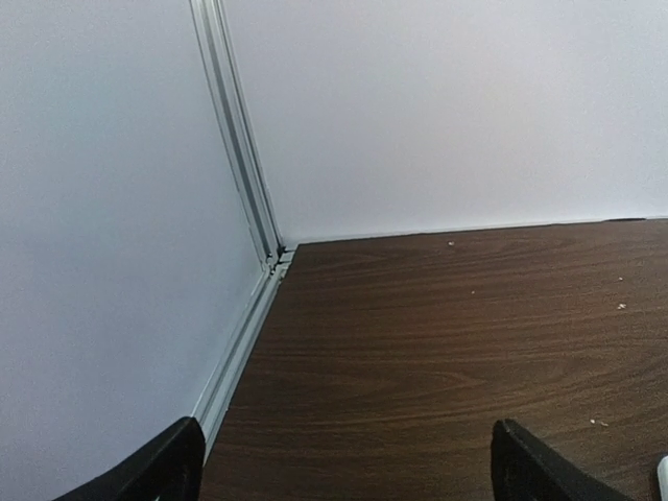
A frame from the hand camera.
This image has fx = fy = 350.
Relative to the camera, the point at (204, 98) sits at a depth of 35.1 centimetres.
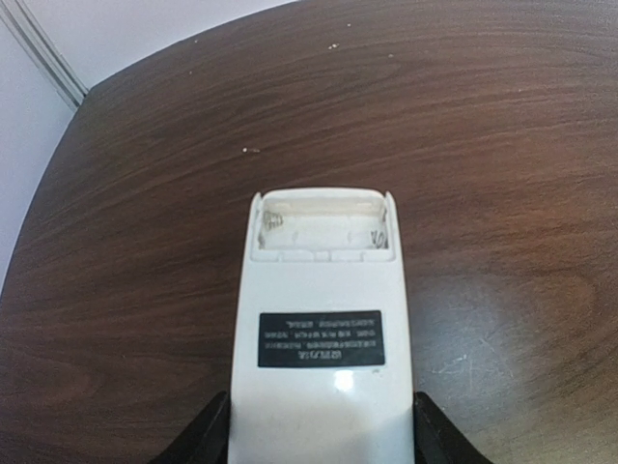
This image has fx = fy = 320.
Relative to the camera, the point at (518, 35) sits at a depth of 22.5 centimetres.
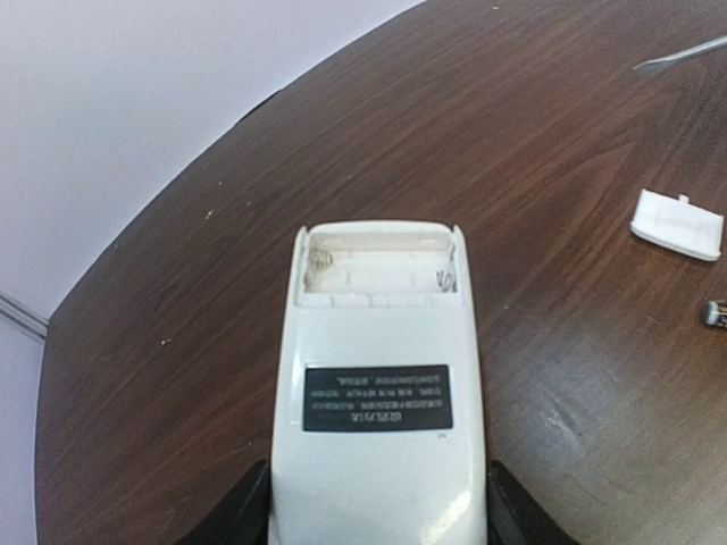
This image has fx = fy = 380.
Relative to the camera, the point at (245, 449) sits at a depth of 19.4 centimetres.
